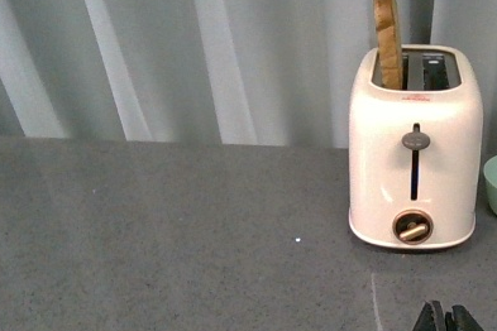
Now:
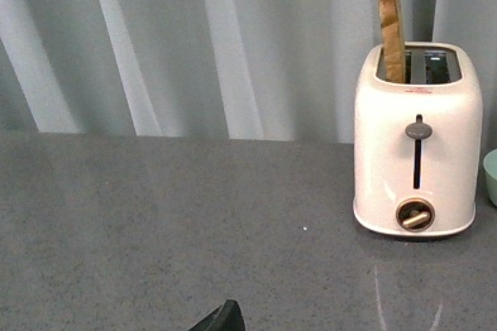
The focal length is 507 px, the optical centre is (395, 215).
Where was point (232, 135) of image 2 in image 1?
[224, 139]
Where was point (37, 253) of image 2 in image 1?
[18, 267]
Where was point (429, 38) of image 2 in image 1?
[427, 40]
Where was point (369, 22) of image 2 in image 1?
[365, 23]
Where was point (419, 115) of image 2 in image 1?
[416, 124]
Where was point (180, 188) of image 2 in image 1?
[169, 197]
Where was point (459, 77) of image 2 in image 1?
[458, 83]
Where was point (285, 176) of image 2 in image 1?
[278, 183]
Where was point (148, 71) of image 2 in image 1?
[137, 74]
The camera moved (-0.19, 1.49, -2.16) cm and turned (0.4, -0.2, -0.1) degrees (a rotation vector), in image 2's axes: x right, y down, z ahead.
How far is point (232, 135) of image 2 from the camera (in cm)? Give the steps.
Match in image 1: (224, 139)
Lens distortion: small
Without the rotation = (224, 139) rotated by (-0.4, 0.2, 0.1) degrees = (226, 142)
Shift in y = 142 - 135 = 7 px, too small to triangulate
Depth: about 79.2 cm
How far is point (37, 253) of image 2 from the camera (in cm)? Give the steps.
Match in image 1: (18, 267)
Lens distortion: too large to triangulate
Depth: about 52.9 cm
